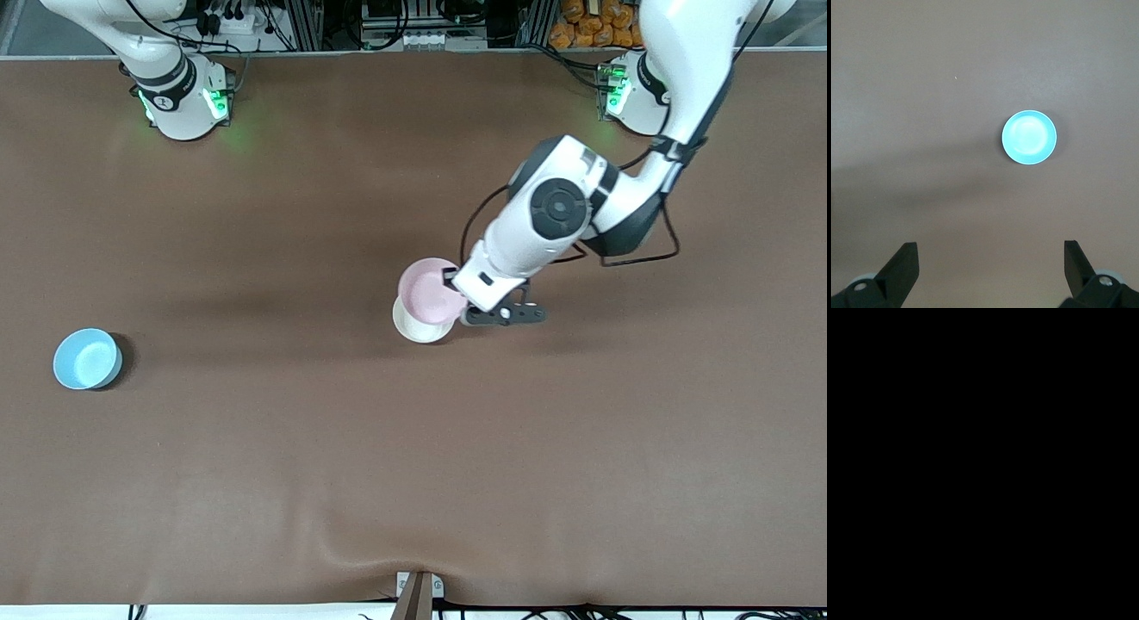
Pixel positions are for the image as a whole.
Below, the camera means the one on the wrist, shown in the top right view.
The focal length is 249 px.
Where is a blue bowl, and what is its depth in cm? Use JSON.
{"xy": [1029, 138], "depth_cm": 57.4}
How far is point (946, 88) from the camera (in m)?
0.567
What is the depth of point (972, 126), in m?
0.582
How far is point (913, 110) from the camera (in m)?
0.576
